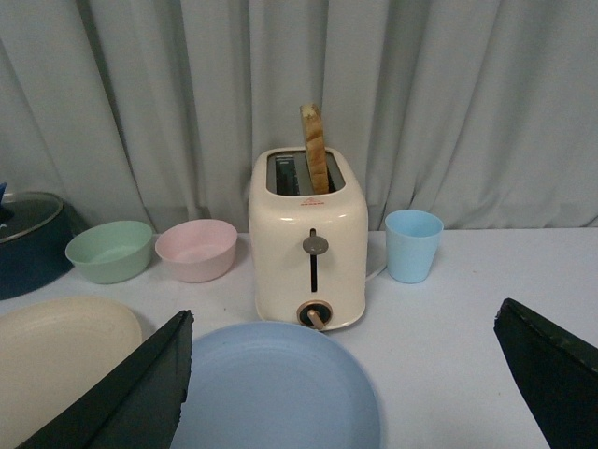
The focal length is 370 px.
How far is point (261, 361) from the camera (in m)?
0.397
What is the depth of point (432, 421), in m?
0.343
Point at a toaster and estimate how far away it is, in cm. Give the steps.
Location: (308, 238)
Edge pixels: (250, 238), (366, 238)
Size in pixels = 366 − 250 = 116 px
Real size ≈ 12.0 cm
Distance = focal length × real size ÷ size in pixels = 370 × 12.0 ÷ 116 = 38.3 cm
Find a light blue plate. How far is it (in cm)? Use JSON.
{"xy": [273, 385], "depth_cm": 37.1}
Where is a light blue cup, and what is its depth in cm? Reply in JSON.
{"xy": [412, 240], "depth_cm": 47.3}
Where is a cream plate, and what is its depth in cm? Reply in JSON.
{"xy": [63, 343], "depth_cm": 42.6}
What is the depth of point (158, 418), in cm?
8.3
